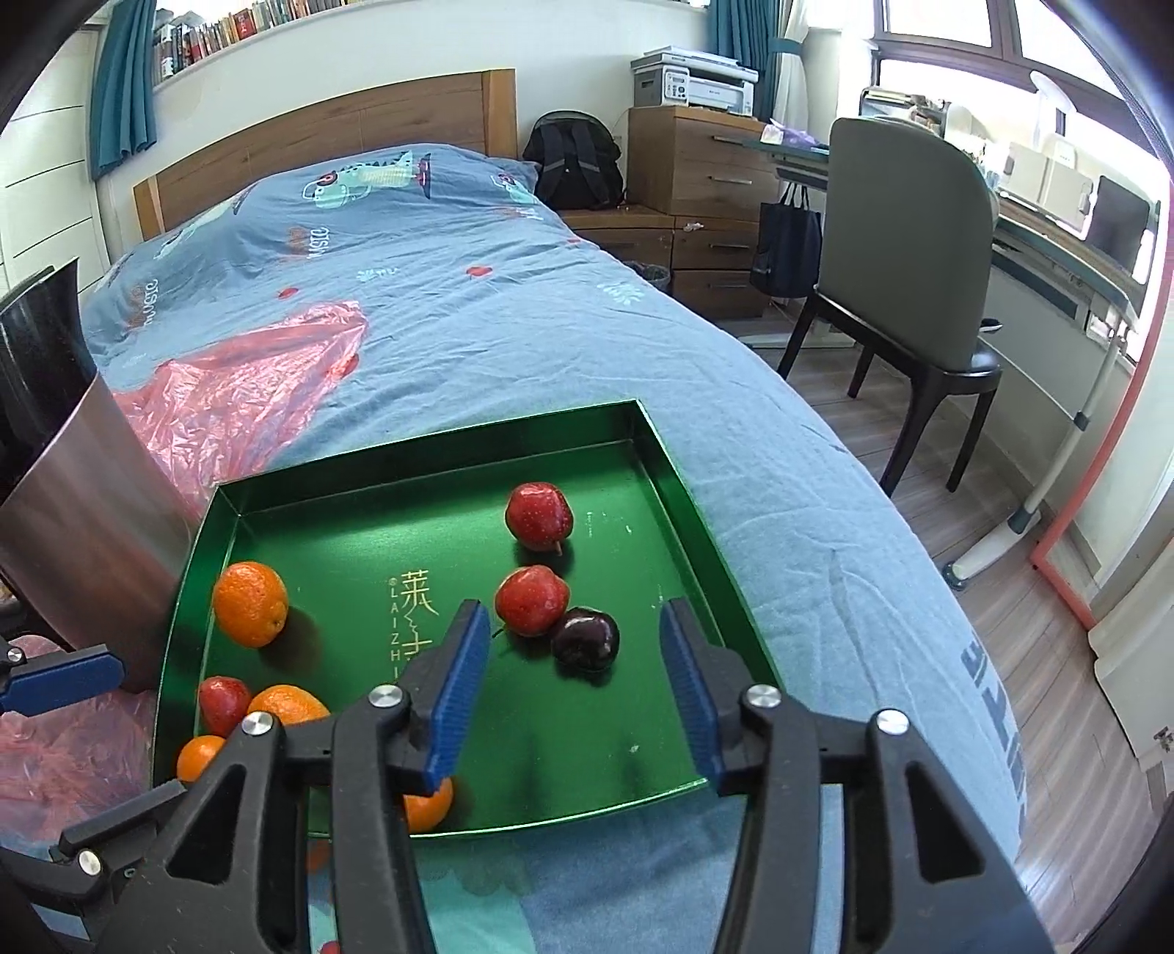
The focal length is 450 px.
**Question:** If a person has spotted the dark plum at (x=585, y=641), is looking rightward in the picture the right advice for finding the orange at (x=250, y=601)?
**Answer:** no

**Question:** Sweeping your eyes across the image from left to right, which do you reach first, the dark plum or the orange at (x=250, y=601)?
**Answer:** the orange

